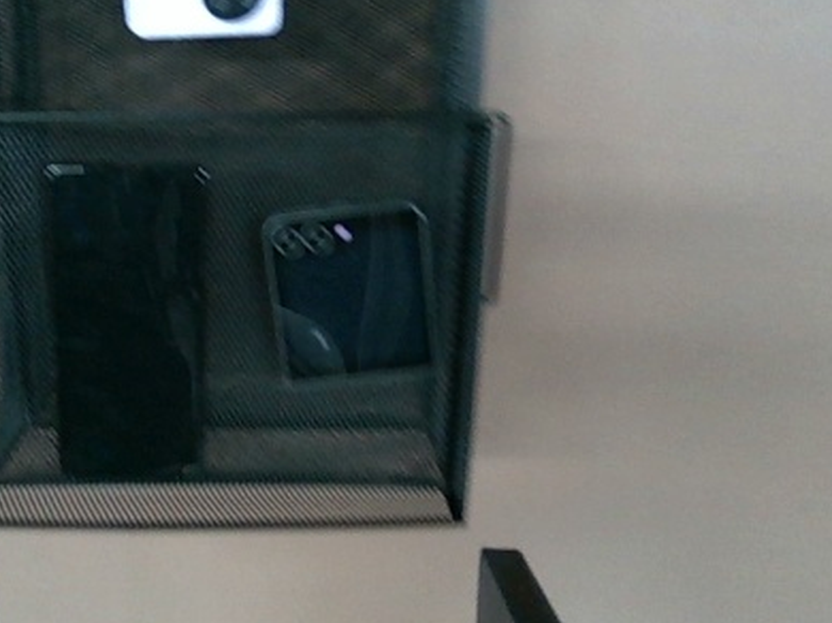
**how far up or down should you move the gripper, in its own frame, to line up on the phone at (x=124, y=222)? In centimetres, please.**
up by 5.5

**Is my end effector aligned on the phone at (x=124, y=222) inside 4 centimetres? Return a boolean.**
False

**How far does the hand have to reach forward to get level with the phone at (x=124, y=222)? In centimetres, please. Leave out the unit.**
22.1

